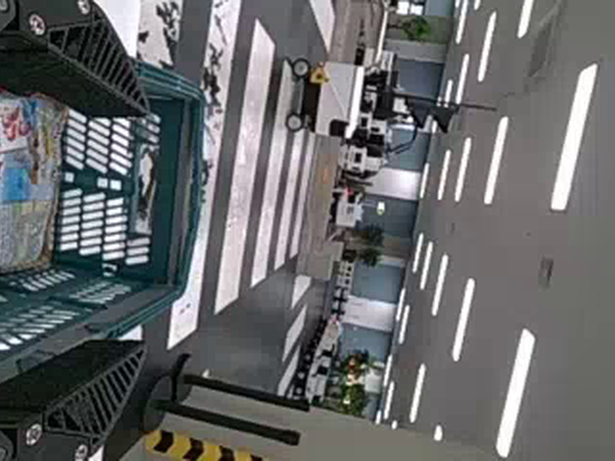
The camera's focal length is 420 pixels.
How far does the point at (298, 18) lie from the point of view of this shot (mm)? 4142
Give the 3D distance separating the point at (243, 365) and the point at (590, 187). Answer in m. 3.621
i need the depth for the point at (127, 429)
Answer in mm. 2200
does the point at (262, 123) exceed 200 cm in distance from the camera Yes
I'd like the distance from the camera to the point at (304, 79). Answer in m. 4.439
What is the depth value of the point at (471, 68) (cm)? 901.4
